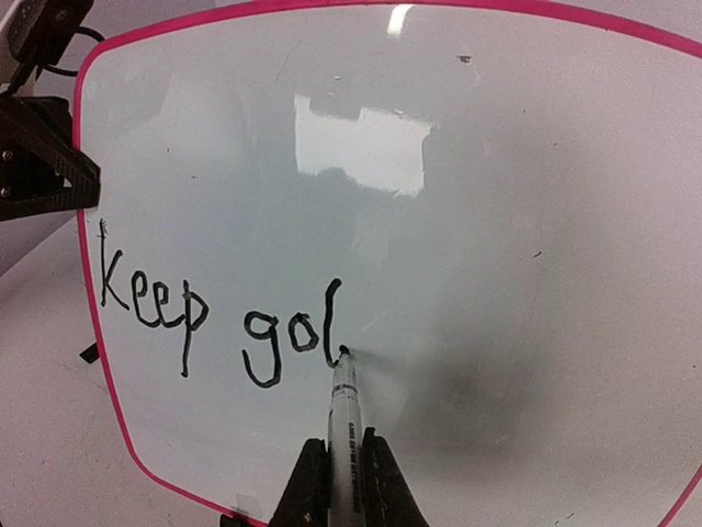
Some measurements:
**How far is the point at <283, 204> from me, looking through this camera? (Unit: millimeters) Roughly is fine. Digits only.**
135

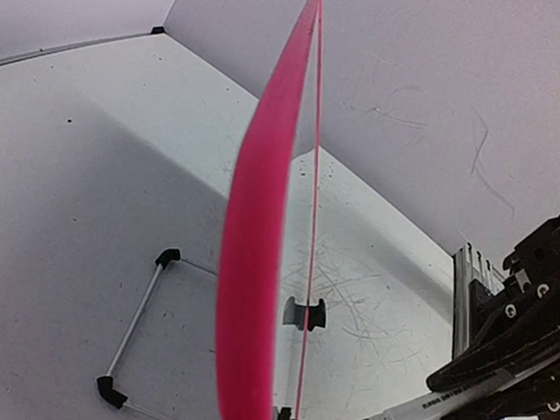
**How far is the point at <54, 353> from me, looking through this camera? (Unit: millimeters) Roughly is fine. Digits only.**
247

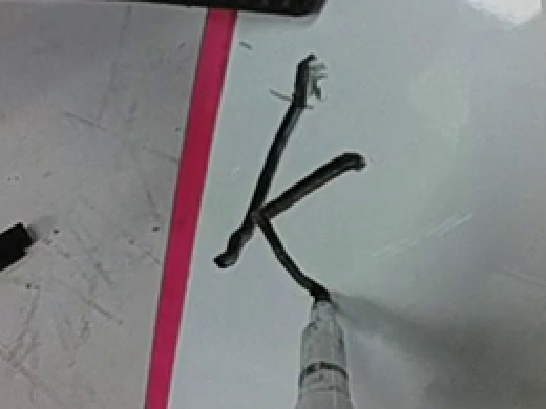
**How far is the point at <519, 1> from me, looking through this camera? (Unit: millimeters) Roughly is fine. Digits only.**
105

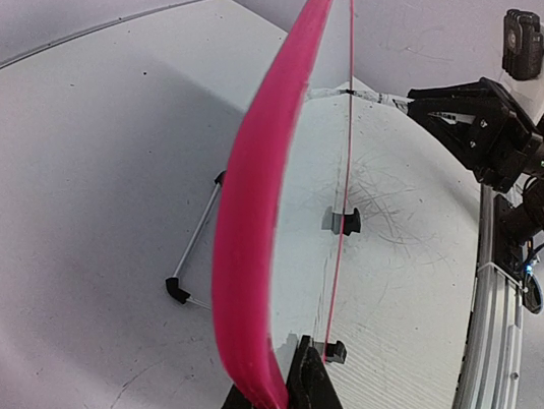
**How far is the point at <362, 331> from me, looking through this camera? (Unit: millimeters) Roughly is fine. Digits only.**
339

